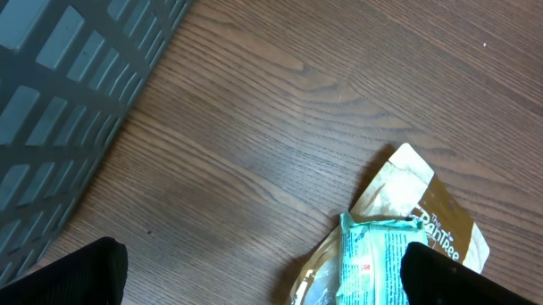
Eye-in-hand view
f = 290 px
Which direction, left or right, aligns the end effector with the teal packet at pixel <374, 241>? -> right
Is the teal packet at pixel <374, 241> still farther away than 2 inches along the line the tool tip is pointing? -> yep
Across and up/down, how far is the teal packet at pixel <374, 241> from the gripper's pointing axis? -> right 3.9 inches, then down 4.2 inches
